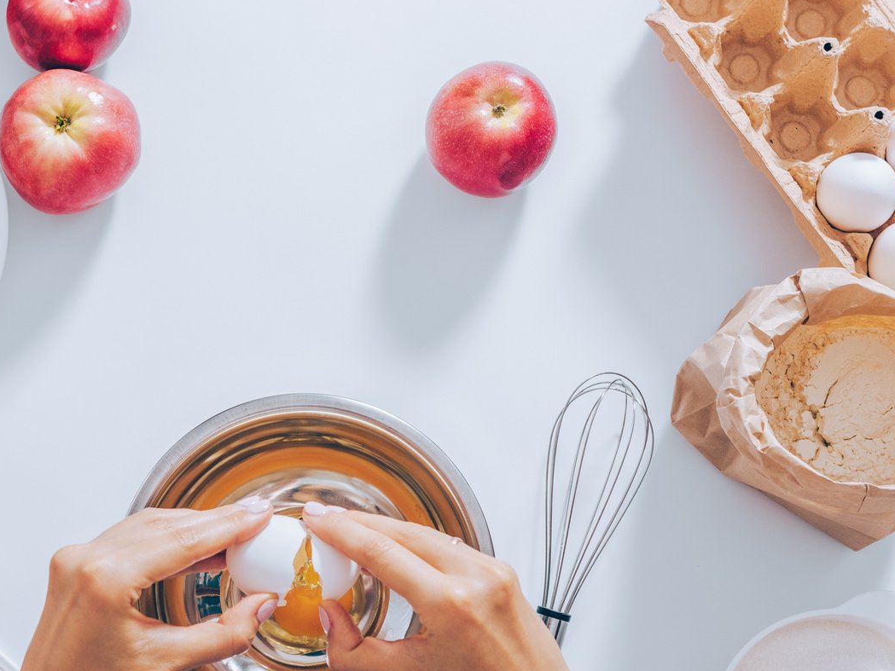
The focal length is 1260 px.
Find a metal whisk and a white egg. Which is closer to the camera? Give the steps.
Metal whisk: pixel (584, 503), depth ≈ 69.1 cm
White egg: pixel (279, 562), depth ≈ 56.8 cm
Comparison: 56.8 < 69.1
Answer: white egg
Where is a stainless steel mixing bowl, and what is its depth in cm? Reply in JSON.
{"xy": [275, 669], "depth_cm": 64.7}
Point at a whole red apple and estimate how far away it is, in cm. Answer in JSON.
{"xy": [67, 141], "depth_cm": 66.0}
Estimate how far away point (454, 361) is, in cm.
69.8
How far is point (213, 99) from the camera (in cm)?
71.1
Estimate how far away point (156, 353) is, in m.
0.699
